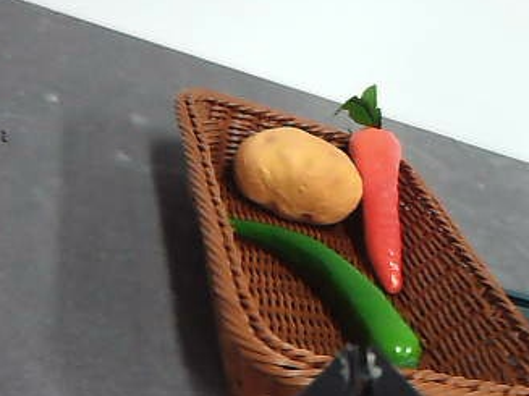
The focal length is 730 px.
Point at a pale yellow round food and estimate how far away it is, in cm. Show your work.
Location: (292, 173)
Edges: (239, 146), (357, 205)
Span in pixels = sqrt((357 - 239)**2 + (205 - 146)**2) = 132 px
Physical span ~ 9.0 cm
Distance = focal length * physical span / span in pixels = 730 * 9.0 / 132 = 49.8 cm
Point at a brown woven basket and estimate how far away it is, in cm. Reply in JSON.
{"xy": [274, 356], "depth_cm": 30.2}
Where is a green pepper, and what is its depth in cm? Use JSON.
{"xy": [371, 319], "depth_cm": 40.7}
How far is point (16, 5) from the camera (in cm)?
65.4
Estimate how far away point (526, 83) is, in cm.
91.5
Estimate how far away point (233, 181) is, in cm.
52.8
